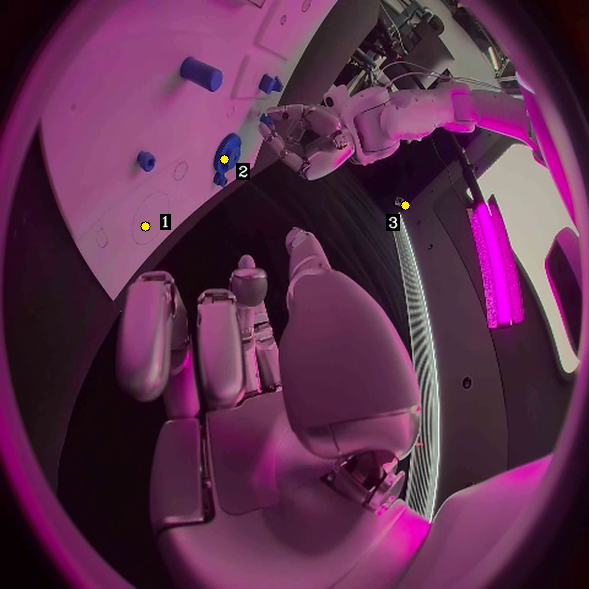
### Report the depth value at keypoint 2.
Roughly 22.4 cm.

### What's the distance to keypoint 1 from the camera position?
I'd estimate 15.3 cm.

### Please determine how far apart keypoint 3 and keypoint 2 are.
Approximately 367.8 cm.

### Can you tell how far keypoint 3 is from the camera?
Estimated at 267.4 cm.

